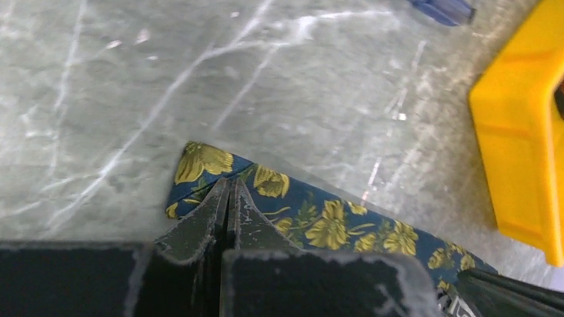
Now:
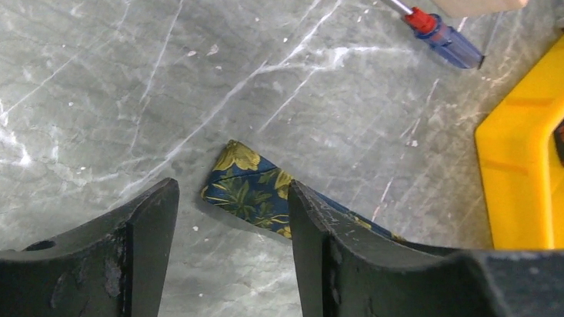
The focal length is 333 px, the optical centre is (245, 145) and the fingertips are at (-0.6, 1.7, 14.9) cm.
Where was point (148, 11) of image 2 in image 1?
out of view
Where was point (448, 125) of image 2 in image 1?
[438, 91]
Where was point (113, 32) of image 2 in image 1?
out of view
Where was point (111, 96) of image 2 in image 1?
[12, 110]
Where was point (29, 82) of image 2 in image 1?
out of view
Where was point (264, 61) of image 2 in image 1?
[210, 43]
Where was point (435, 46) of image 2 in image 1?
[418, 3]
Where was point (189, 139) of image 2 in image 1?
[127, 149]
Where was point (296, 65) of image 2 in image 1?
[252, 43]
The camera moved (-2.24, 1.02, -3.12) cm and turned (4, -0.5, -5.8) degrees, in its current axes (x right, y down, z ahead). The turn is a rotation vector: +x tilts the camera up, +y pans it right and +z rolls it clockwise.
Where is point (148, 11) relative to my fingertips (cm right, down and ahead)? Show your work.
Same point in image 1: out of view, so can't triangulate
Depth ≈ 16.1 cm
Right of the camera = (x − centre x) × depth / focal length = (148 − 245) × 16.1 / 333 = -4.7 cm
Down from the camera = (y − centre y) × depth / focal length = (11 − 145) × 16.1 / 333 = -6.5 cm
Offset = (right, down, depth) − fingertips = (-4.7, -6.5, 16.1) − (-0.6, 1.7, 14.9) = (-4.1, -8.2, 1.2) cm
Between the fingers? no
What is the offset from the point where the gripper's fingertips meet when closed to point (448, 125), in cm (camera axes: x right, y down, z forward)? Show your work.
Same point in image 1: (438, 91)
Lens distortion: small
Corrected for the turn = (438, 91) rotated by (-4, 0.5, 5.8) degrees = (444, 134)
Shift in y = 134 − 125 = 9 px, too small to triangulate
Depth ≈ 31.5 cm
Right of the camera ≈ 19.4 cm
Down from the camera ≈ -2.0 cm
Offset = (right, down, depth) − fingertips = (19.4, -2.0, 31.5) − (-0.6, 1.7, 14.9) = (20.0, -3.7, 16.6) cm
Between the fingers? no
